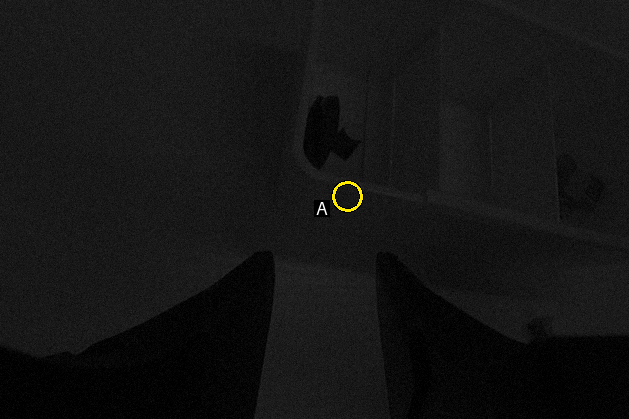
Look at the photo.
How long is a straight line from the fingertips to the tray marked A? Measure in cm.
7.8 centimeters

